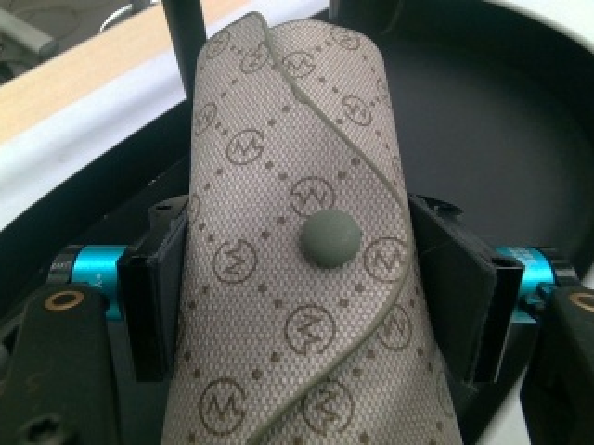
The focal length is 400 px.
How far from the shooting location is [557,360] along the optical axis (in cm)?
7.0

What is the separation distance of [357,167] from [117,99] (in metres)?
0.173

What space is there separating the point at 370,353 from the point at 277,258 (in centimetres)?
2.7

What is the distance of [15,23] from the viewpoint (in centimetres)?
119.6

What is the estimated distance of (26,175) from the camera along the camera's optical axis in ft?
0.611

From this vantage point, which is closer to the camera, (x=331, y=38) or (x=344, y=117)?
(x=344, y=117)

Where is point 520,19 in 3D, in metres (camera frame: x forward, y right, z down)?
(0.199, 0.106, -0.096)

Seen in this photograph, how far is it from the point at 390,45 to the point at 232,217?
17.6cm

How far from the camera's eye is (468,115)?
20.7 cm

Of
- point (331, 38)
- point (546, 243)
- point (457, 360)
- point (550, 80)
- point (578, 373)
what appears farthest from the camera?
point (550, 80)

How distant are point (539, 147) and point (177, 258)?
0.180 m

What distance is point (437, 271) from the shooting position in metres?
0.092

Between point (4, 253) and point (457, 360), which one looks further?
point (4, 253)

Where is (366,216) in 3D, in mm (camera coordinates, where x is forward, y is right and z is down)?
(91, 15, -1)

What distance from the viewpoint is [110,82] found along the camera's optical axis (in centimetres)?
22.2

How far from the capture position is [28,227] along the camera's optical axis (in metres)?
0.142

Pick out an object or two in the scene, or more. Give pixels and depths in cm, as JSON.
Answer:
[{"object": "beige woven-fabric pouch", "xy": [309, 279], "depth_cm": 8.5}]

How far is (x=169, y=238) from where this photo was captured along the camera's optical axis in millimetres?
88
